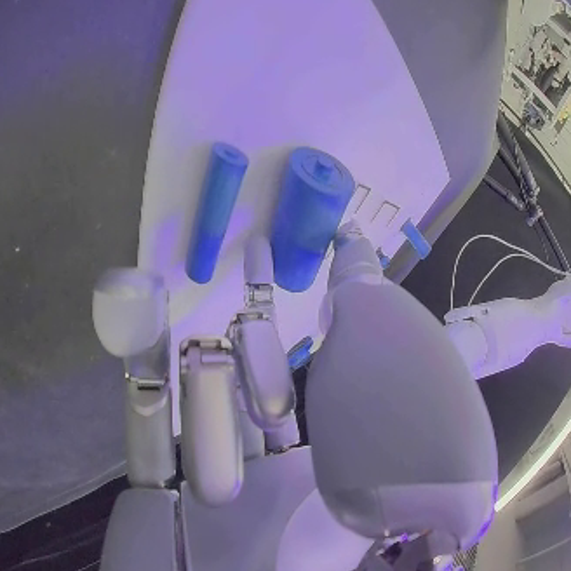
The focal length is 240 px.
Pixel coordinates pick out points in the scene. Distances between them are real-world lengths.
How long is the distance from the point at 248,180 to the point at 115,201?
5.6 cm

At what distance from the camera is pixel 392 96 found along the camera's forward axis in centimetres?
11.7

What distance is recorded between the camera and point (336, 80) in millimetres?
92

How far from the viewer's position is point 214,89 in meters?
0.068

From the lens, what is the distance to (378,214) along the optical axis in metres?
0.169

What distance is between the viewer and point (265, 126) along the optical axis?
9.0 centimetres

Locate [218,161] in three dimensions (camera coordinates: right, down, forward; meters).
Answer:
(-0.024, -0.035, 0.077)

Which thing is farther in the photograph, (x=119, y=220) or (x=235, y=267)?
(x=235, y=267)

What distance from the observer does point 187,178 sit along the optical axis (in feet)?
0.277

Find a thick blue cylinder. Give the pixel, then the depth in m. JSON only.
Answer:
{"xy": [310, 213], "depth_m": 0.103}

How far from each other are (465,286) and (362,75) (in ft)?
2.497

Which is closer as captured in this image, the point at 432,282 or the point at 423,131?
the point at 423,131

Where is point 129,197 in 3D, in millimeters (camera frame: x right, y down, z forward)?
(-59, -28, 77)

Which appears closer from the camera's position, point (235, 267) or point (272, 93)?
point (272, 93)

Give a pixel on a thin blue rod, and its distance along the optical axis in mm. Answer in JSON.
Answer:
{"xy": [216, 209], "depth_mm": 85}

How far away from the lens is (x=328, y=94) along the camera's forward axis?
0.311 feet

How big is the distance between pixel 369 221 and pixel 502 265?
71.6 centimetres

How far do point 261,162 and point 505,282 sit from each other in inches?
32.64

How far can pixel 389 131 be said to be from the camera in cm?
13.9
